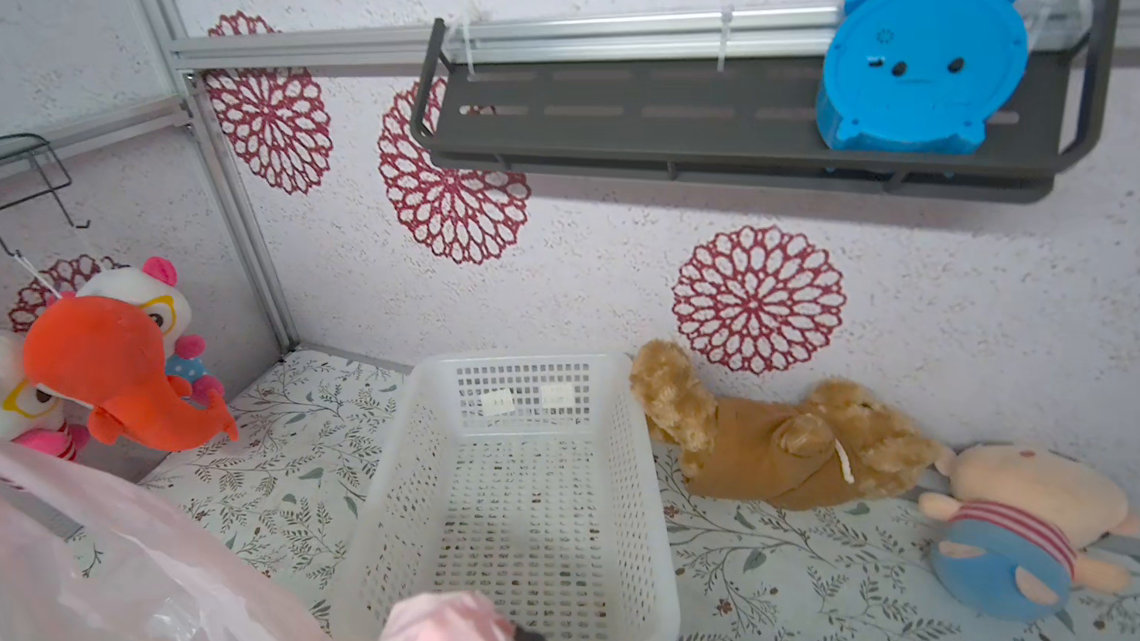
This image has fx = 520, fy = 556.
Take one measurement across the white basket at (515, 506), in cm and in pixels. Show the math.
Physical size ≈ 26.8 cm
Edges: (360, 518), (662, 512)
Apparent size = sqrt((662 - 360)^2 + (518 - 512)^2) = 302 px
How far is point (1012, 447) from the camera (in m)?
0.49
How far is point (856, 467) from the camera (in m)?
0.50
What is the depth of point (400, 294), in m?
0.77
